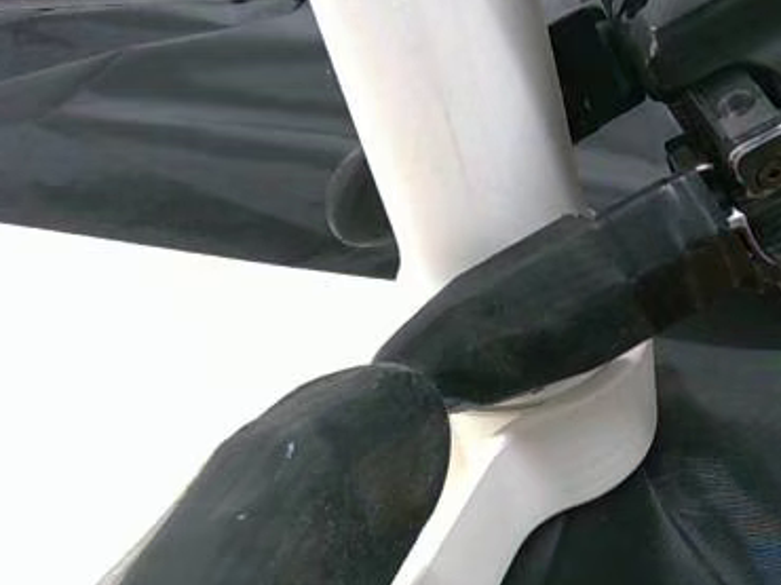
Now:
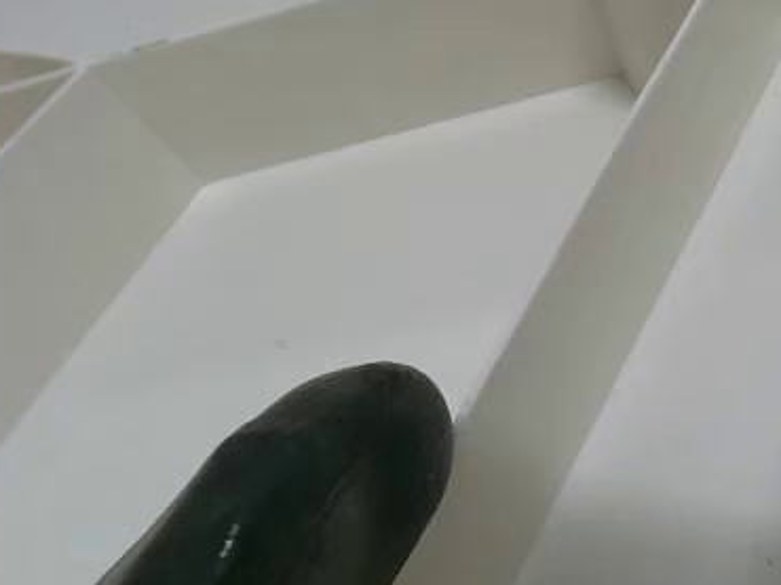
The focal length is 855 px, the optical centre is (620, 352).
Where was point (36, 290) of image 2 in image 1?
out of view
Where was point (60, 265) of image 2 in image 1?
out of view
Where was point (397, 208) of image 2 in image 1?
out of view
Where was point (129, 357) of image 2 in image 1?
out of view
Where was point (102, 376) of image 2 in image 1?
out of view
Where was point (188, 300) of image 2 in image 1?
out of view
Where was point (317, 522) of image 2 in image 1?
on the gripper
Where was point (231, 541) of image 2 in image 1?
on the gripper
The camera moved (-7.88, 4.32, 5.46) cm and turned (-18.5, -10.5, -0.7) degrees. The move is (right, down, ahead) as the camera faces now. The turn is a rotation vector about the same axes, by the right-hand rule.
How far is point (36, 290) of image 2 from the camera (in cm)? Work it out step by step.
Match in image 1: out of view, so can't triangulate
Estimated depth ~ 17.0 cm
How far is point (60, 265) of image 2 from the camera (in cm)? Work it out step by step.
Match in image 1: out of view, so can't triangulate
Estimated depth ~ 17.3 cm
